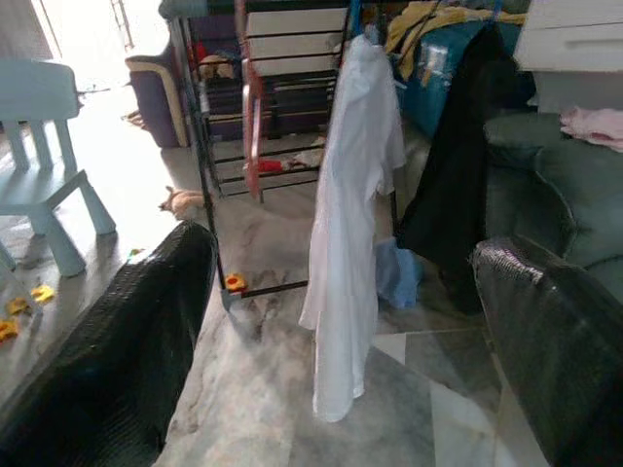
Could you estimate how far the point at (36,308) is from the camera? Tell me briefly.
Roughly 1100 mm from the viewpoint.
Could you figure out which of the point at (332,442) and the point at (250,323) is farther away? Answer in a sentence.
It would be the point at (250,323).
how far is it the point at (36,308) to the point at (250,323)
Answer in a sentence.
My estimate is 611 mm.
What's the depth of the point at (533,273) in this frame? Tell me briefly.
Looks like 77 mm.
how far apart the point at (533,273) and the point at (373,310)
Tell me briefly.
Approximately 782 mm.
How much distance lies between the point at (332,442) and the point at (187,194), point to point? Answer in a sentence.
That's roughly 1017 mm.
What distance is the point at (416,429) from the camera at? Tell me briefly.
Estimated at 837 mm.
